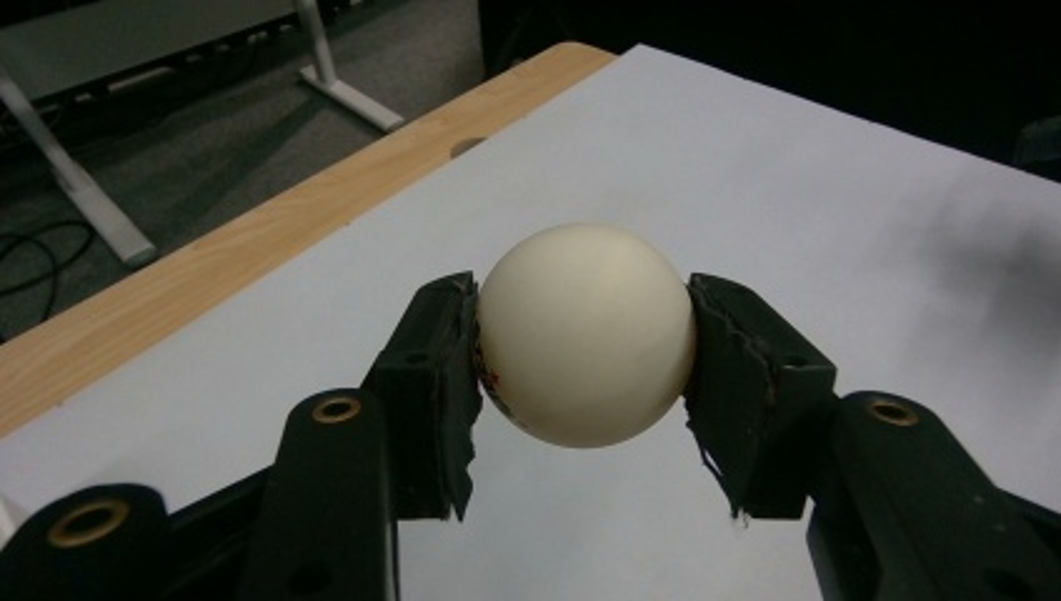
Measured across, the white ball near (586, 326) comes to 0.037 m.
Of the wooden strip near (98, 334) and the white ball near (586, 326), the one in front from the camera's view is the white ball.
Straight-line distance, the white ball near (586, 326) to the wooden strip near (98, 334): 0.399 m.
